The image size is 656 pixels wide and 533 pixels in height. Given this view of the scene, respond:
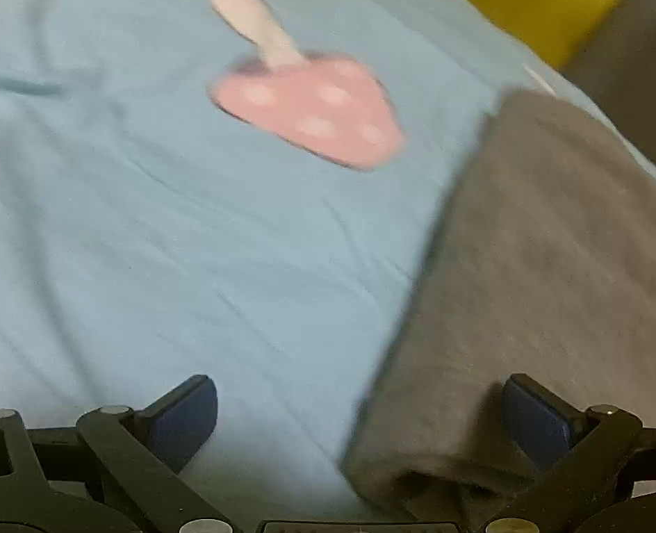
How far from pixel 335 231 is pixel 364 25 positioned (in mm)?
174

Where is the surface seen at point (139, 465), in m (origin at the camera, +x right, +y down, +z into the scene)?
(-0.032, 0.033, 0.078)

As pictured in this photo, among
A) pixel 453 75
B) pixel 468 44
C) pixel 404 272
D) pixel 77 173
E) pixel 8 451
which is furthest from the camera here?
pixel 468 44

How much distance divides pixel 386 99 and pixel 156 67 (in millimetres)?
128

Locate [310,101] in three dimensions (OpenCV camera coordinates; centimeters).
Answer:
(-0.9, -8.4, 25.5)

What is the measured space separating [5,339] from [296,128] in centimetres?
16.0

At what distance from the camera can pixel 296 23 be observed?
0.934 feet

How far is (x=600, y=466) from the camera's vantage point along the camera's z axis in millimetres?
74

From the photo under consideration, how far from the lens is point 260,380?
174 mm

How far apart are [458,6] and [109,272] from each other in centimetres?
42.4

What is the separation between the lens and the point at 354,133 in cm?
25.5

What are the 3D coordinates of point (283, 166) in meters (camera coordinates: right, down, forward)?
(-0.020, -0.045, 0.228)

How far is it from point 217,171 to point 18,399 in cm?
12.2

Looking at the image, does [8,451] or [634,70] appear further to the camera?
[634,70]

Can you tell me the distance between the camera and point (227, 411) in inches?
6.48

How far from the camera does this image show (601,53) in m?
0.92

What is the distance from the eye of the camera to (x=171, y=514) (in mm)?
66

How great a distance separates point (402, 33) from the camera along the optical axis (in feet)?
1.09

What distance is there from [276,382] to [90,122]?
137 millimetres

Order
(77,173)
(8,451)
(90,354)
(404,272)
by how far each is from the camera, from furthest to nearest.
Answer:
(404,272) > (77,173) > (90,354) > (8,451)

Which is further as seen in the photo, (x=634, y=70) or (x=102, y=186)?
(x=634, y=70)

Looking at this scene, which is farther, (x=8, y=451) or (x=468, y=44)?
(x=468, y=44)

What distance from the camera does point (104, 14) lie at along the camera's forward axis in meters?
0.23
